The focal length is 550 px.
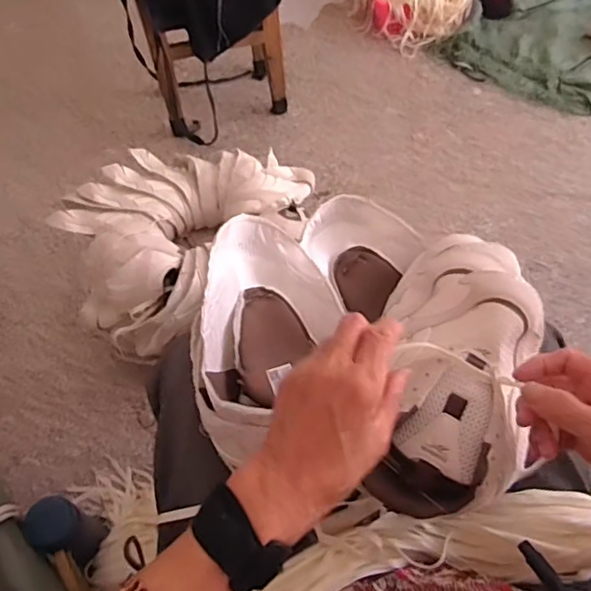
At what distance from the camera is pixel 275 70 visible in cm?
135.6

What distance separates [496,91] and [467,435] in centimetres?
132.1

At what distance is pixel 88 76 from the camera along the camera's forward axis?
1.607 metres

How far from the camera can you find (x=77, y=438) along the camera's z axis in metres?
1.017

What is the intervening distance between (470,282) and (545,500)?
0.209 meters

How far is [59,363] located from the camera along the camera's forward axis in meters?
1.096

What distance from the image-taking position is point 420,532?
0.502 meters

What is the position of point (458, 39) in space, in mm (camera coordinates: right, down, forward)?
(469, -737, 1569)

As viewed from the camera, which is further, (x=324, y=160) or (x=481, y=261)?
(x=324, y=160)

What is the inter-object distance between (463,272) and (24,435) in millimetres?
868

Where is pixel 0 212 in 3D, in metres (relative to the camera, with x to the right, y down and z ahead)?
(-0.695, -0.198, 1.325)

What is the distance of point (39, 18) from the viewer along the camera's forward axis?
179.5 cm

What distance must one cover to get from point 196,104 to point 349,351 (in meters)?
1.293

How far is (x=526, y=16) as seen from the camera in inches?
64.05

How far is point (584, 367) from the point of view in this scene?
401mm

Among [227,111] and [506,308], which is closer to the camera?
[506,308]

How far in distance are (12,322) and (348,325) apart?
0.996 metres

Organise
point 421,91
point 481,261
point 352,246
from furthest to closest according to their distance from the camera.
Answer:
1. point 421,91
2. point 352,246
3. point 481,261

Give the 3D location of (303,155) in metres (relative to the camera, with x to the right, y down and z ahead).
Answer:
(0.022, -0.353, 1.386)

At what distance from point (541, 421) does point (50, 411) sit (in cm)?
90.8

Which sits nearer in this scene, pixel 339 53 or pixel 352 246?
pixel 352 246

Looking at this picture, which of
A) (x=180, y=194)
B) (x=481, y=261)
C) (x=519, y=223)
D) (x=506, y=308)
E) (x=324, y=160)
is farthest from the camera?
(x=324, y=160)

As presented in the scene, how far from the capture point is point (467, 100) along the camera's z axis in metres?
1.480
